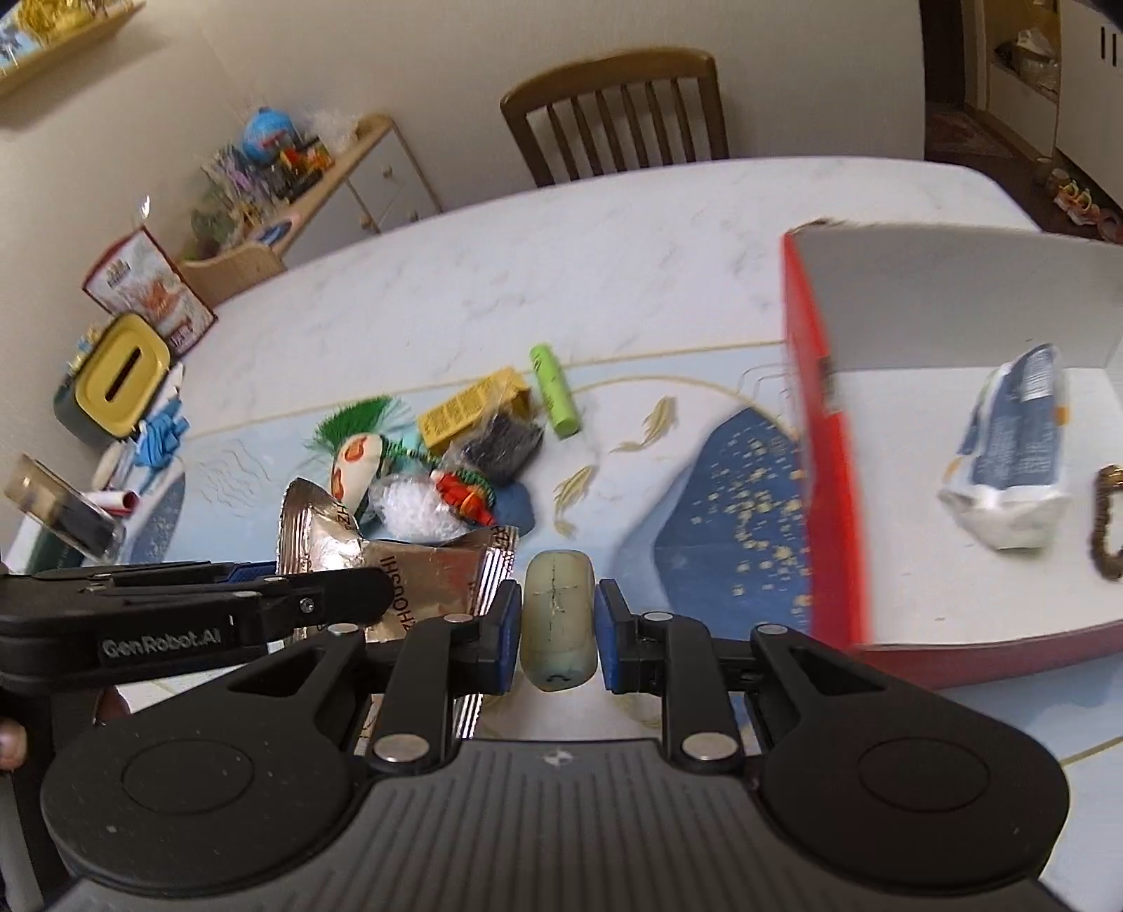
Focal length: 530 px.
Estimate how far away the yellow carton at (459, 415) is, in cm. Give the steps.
Real span ≈ 8.0 cm
Endpoints: (420, 431), (529, 388)
Apparent span = √((529 - 420)² + (431 - 388)²) = 117 px
Depth = focal length × real span / apparent span = 530 × 8.0 / 117 = 36.2 cm
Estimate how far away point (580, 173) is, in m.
1.063
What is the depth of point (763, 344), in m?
0.338
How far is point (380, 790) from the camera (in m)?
0.047
